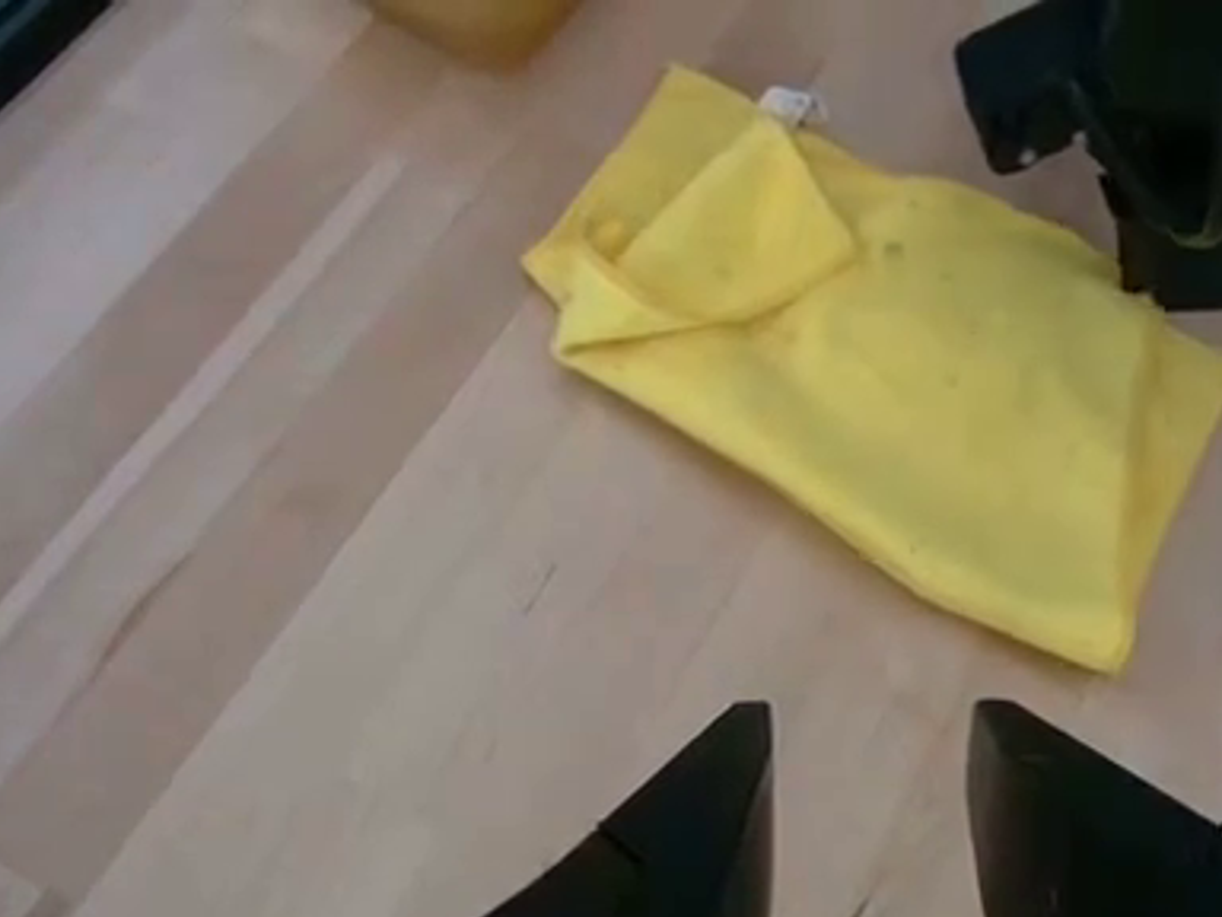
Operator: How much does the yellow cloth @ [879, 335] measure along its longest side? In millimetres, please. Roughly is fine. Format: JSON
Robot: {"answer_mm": 292}
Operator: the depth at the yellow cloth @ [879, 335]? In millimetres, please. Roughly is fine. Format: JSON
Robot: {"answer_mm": 446}
